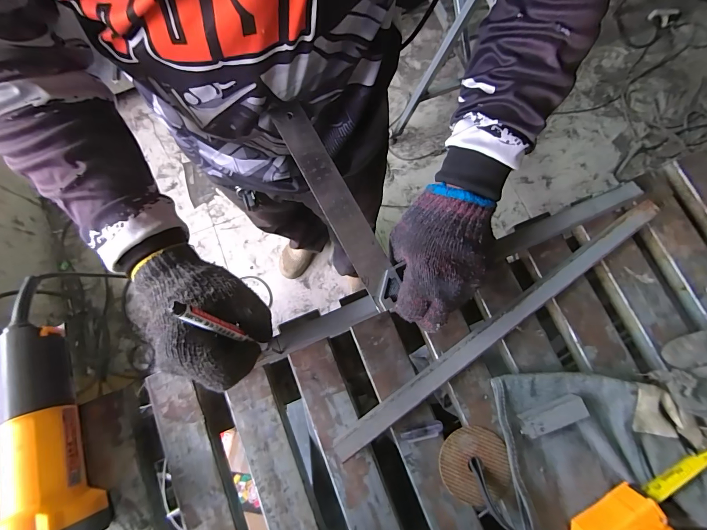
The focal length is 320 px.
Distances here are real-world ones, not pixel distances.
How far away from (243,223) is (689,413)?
1.260 m

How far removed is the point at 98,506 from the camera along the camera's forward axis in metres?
0.307

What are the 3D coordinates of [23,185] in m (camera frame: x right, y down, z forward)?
(-1.244, -0.298, 1.216)

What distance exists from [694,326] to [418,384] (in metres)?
0.334

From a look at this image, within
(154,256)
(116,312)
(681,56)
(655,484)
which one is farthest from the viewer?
(681,56)

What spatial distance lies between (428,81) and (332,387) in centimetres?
107.6

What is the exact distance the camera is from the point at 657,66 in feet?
4.504

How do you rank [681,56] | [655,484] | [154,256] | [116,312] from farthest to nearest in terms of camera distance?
[681,56] > [116,312] > [655,484] > [154,256]

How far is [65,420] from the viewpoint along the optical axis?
317 millimetres

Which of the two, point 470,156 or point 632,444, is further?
point 632,444

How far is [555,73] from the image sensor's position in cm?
26.2

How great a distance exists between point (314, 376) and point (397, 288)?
0.450 ft

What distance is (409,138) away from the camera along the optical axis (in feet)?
4.476

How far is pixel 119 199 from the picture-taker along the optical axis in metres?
0.271

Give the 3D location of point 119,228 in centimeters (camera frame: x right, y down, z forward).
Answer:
(-19.5, -3.0, 26.9)

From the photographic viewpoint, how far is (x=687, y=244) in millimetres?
381

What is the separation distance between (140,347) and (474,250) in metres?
1.306

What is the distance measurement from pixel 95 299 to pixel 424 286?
1.377m

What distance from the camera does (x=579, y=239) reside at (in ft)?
1.322

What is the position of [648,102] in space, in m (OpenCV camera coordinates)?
(1.247, -0.688, 1.368)

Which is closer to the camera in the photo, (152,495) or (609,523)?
(609,523)

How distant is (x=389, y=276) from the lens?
1.040 ft

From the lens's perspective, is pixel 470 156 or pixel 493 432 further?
pixel 493 432
